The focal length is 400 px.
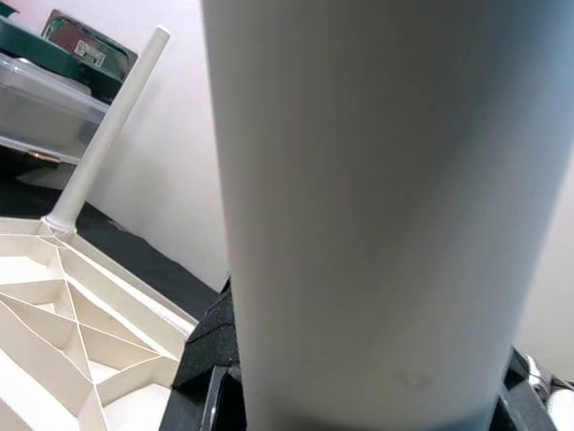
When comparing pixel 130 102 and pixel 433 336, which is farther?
pixel 130 102

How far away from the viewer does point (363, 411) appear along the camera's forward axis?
0.06 metres

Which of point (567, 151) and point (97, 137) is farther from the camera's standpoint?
point (97, 137)

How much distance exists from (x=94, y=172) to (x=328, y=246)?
60.8 centimetres

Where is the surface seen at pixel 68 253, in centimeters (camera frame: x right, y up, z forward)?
(-29.7, -5.1, 54.8)

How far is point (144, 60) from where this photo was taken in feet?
1.97

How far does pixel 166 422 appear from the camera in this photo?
63 millimetres

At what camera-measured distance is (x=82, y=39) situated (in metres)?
0.78

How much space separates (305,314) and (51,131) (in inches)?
29.02

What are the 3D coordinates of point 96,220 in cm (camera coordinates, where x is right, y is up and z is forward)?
(-34.9, -1.0, 73.9)

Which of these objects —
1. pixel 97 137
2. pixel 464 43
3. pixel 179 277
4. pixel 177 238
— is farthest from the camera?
pixel 177 238

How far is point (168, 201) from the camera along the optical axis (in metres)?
0.87

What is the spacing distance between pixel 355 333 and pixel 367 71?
1.27 inches

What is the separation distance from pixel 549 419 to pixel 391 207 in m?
0.05

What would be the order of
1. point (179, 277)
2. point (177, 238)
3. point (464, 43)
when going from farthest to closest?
1. point (177, 238)
2. point (179, 277)
3. point (464, 43)

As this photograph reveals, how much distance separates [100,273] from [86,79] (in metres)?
0.42

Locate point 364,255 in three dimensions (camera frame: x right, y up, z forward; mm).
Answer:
(9, -5, 48)

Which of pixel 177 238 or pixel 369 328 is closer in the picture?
pixel 369 328

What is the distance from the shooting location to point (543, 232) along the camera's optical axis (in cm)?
5.2

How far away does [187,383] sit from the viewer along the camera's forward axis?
65mm

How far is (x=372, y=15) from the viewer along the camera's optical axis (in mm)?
39

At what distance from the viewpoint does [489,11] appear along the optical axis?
38 mm

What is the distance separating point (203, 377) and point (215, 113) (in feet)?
0.14
